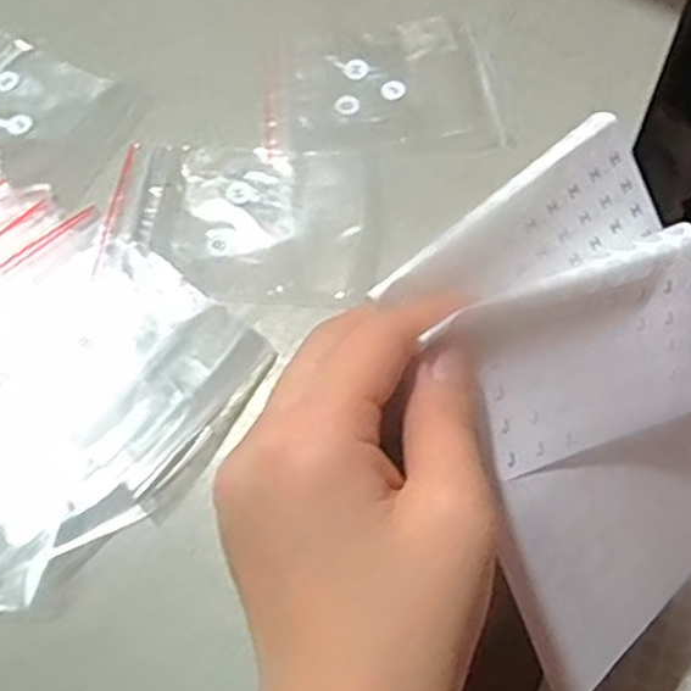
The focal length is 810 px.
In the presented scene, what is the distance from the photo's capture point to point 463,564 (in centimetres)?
20.6

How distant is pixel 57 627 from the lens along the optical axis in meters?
0.279

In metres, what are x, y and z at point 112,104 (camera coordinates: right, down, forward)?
(-0.098, -0.103, 0.356)

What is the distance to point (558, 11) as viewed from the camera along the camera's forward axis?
13.97 inches

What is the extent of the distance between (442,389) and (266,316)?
0.292ft

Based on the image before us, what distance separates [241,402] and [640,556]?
0.549ft

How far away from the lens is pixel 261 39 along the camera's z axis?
1.183ft

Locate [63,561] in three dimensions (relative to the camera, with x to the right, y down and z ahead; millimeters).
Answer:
(-91, 70, 284)

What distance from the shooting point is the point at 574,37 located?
350 mm

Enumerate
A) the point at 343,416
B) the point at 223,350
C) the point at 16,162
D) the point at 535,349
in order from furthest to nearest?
the point at 16,162 > the point at 223,350 > the point at 535,349 > the point at 343,416

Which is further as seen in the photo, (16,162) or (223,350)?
(16,162)

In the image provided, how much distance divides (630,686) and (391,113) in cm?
29.6

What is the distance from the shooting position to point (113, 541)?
0.944ft

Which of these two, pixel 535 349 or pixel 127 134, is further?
pixel 127 134

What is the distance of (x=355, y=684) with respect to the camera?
0.202 metres

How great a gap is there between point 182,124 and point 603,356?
0.198 meters

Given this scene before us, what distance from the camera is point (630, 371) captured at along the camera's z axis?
291 millimetres

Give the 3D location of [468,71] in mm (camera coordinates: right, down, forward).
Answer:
(54, -120, 345)

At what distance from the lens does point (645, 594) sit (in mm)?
320

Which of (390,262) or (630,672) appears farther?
(630,672)

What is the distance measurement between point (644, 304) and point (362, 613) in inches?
6.14

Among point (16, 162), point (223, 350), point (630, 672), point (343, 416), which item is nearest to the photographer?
point (343, 416)

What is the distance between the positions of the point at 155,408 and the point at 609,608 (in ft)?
0.607
